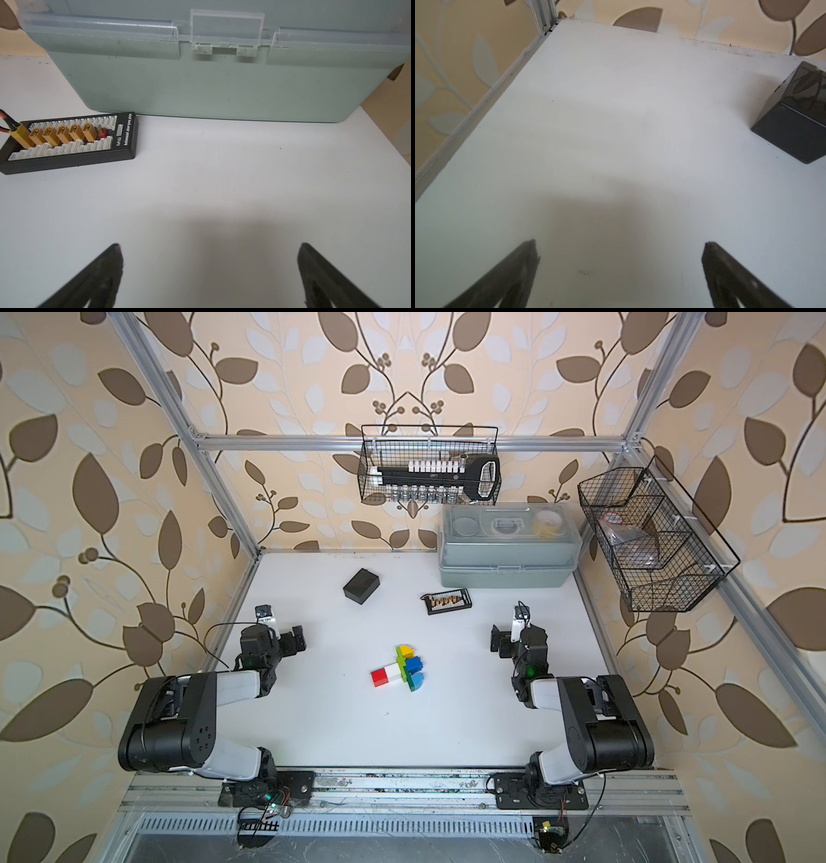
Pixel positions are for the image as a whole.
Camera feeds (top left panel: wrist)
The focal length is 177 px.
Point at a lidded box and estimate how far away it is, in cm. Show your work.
Pixel: (225, 81)
Edges: (53, 61), (406, 61)
Size in the image = 406 - 53 = 353 px
Real size ~ 37.5 cm
Depth = focal length * real size / size in the image = 177 * 37.5 / 353 = 18.8 cm
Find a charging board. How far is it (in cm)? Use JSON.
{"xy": [70, 144], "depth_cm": 20.6}
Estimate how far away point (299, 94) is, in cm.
21.8
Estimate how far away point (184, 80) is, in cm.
20.5
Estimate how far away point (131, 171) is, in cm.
20.9
